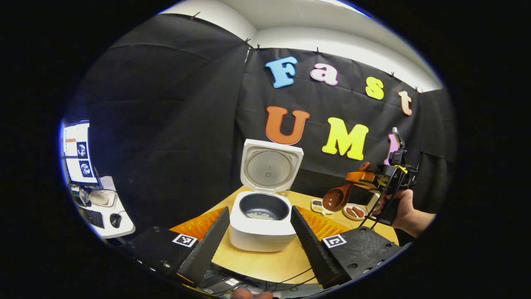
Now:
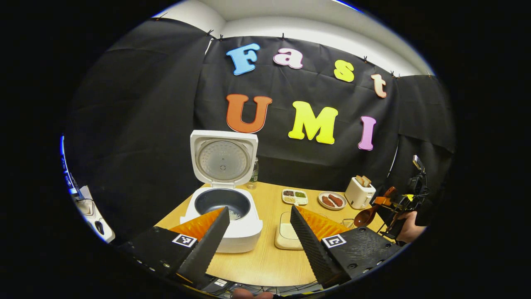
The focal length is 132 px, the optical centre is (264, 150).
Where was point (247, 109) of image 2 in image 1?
[285, 121]
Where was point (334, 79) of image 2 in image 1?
[366, 97]
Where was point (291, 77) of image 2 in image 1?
[327, 93]
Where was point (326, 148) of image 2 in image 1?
[355, 163]
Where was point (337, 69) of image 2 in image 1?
[369, 87]
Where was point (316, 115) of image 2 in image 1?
[348, 132]
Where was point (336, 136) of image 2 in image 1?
[365, 152]
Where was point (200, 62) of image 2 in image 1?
[241, 71]
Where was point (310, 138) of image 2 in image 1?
[342, 153]
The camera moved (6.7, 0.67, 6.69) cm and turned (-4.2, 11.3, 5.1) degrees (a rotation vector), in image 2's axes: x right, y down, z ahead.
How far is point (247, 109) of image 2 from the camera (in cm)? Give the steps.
In image 1: (285, 121)
Lens distortion: too large to triangulate
Depth by eye ≈ 82.7 cm
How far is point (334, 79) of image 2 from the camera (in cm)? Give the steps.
In image 1: (366, 97)
Lens distortion: too large to triangulate
Depth by eye ≈ 70.3 cm
